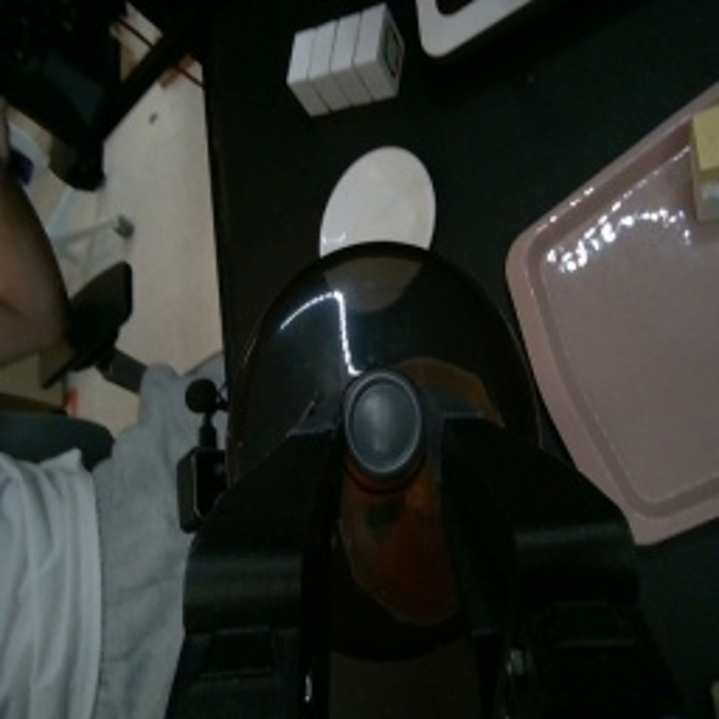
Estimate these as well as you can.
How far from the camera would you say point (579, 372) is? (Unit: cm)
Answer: 26.2 cm
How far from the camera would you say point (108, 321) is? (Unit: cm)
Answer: 65.6 cm
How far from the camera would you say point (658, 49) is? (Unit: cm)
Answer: 27.3 cm
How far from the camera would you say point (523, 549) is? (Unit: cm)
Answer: 7.2 cm
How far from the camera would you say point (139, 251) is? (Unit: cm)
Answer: 182.8 cm
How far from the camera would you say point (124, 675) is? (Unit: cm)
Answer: 49.8 cm
